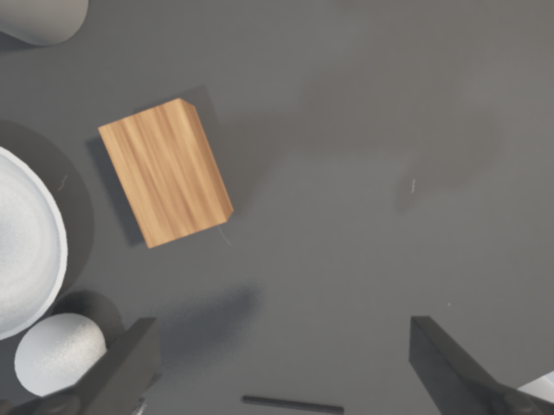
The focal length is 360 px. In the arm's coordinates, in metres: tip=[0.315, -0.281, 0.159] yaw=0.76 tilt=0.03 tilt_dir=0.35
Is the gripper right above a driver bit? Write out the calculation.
Driver bit: pixel (293, 405)
Going straight down, the gripper lands at: (278, 253)
Error right in the picture ≈ 0.008 m
Error up in the picture ≈ -0.097 m
Picture right, in the arm's axes = (cos(yaw), sin(yaw)) = (cos(0.76), sin(0.76)) = (0.725, 0.689)
Picture up, in the arm's axes = (-sin(yaw), cos(yaw)) = (-0.689, 0.725)
Move = error right × picture right + error up × picture up = 0.008 × (0.725, 0.689) + (-0.097) × (-0.689, 0.725) = (0.073, -0.065) m
New position = tip + move = (0.315, -0.281) + (0.073, -0.065) = (0.388, -0.346) m
Distance to move = √(0.073² + (-0.065)²) = 0.098 m
Lined up (within 0.02 m)? 0.098 ≥ 0.02, so no
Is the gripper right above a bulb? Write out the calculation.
Bulb: pixel (61, 354)
Going straight down, the gripper lands at: (278, 253)
Error right in the picture ≈ -0.111 m
Error up in the picture ≈ -0.040 m
Picture right, in the arm's axes = (cos(yaw), sin(yaw)) = (cos(0.76), sin(0.76)) = (0.725, 0.689)
Picture up, in the arm's axes = (-sin(yaw), cos(yaw)) = (-0.689, 0.725)
Move = error right × picture right + error up × picture up = -0.111 × (0.725, 0.689) + (-0.040) × (-0.689, 0.725) = (-0.053, -0.105) m
New position = tip + move = (0.315, -0.281) + (-0.053, -0.105) = (0.262, -0.386) m
Distance to move = √((-0.053)² + (-0.105)²) = 0.118 m
Lined up (within 0.02 m)? 0.118 ≥ 0.02, so no
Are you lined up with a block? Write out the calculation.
Block: pixel (167, 171)
Going straight down, the gripper lands at: (278, 253)
Error right in the picture ≈ -0.054 m
Error up in the picture ≈ 0.051 m
Picture right, in the arm's axes = (cos(yaw), sin(yaw)) = (cos(0.76), sin(0.76)) = (0.725, 0.689)
Picture up, in the arm's axes = (-sin(yaw), cos(yaw)) = (-0.689, 0.725)
Move = error right × picture right + error up × picture up = -0.054 × (0.725, 0.689) + 0.051 × (-0.689, 0.725) = (-0.074, 0.000) m
New position = tip + move = (0.315, -0.281) + (-0.074, 0.000) = (0.241, -0.281) m
Distance to move = √((-0.074)² + 0.000²) = 0.074 m
Lined up (within 0.02 m)? 0.074 ≥ 0.02, so no
